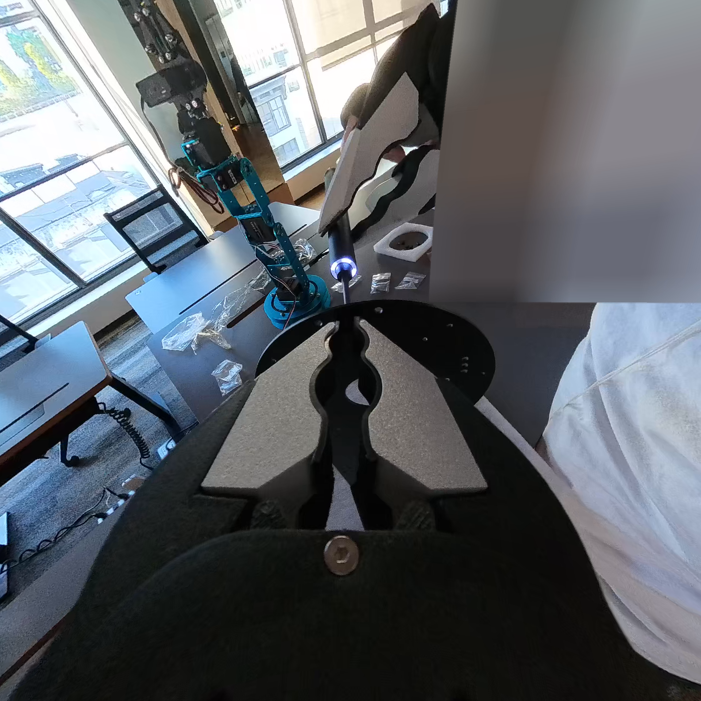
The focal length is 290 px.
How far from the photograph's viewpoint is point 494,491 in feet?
0.209

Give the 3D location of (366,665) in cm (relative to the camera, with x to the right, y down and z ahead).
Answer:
(0.2, 4.2, 3.9)

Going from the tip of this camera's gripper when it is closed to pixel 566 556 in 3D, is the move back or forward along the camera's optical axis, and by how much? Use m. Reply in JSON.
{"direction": "back", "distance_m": 0.100}

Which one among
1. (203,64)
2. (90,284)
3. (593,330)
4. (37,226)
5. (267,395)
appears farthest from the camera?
(90,284)

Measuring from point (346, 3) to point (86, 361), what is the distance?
4.790 m

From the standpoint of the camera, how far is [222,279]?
5.419 feet

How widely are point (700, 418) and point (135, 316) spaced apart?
12.178 ft

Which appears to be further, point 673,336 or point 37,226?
point 37,226

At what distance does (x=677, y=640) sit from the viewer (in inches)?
10.57

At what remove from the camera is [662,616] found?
0.268 meters

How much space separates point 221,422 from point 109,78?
3.265m

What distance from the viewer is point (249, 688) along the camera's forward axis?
3.8cm

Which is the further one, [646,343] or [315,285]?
[315,285]

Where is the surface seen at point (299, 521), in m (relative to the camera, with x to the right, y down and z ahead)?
(-0.059, 0.198, 0.339)

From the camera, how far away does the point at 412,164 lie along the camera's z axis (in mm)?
204

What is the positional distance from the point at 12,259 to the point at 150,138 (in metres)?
1.583

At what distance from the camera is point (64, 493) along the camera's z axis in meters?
1.804

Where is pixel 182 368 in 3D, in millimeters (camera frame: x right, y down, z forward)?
(-344, 37, 603)

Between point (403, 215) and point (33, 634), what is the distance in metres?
1.190

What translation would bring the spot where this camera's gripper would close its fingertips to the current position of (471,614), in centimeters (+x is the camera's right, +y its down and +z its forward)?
(1.9, 5.3, -10.9)

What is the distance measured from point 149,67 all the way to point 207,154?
285.3 centimetres

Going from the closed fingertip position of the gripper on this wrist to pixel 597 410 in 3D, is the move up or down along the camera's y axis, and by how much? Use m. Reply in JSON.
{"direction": "down", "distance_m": 0.072}

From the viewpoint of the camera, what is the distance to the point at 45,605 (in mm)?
722

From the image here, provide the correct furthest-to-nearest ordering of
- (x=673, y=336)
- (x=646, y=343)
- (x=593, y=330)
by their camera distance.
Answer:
(x=593, y=330)
(x=646, y=343)
(x=673, y=336)

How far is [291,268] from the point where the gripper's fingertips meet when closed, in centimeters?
36.3

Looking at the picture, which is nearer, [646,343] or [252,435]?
[252,435]

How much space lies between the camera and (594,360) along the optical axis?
293 millimetres
